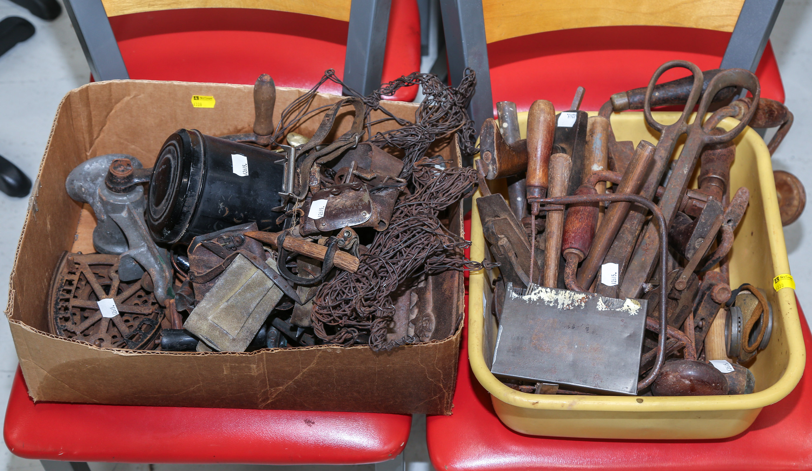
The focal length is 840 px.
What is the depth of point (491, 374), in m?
0.81
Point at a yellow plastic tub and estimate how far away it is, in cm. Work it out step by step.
Position in the image: (665, 412)
Edge pixels: (519, 431), (782, 239)
Apparent size = sqrt((782 - 519)^2 + (431 - 239)^2) = 326 px
True size ≈ 32.3 cm
Depth = focal length * true size / apparent size = 840 * 32.3 / 326 = 83.2 cm
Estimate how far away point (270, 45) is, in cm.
113.1
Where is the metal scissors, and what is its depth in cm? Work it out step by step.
Position in the image: (686, 163)
Edge pixels: (623, 296), (732, 69)
Apparent size = sqrt((732 - 623)^2 + (296 - 69)^2) = 252 px
True size ≈ 27.7 cm
Depth = focal length * true size / apparent size = 840 * 27.7 / 252 = 92.3 cm
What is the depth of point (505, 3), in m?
0.95
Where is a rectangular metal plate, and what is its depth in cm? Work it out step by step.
Position in the image: (572, 340)
Edge pixels: (498, 331), (641, 348)
Apparent size = sqrt((641 - 498)^2 + (348 - 331)^2) = 144 px
True size ≈ 14.2 cm
Depth = focal length * true size / apparent size = 840 * 14.2 / 144 = 82.8 cm
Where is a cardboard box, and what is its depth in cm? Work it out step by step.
Position in the image: (197, 373)
Edge pixels: (35, 184), (447, 412)
Apparent size = sqrt((447 - 35)^2 + (412 - 184)^2) = 471 px
True size ≈ 48.4 cm
Depth = focal length * true size / apparent size = 840 * 48.4 / 471 = 86.3 cm
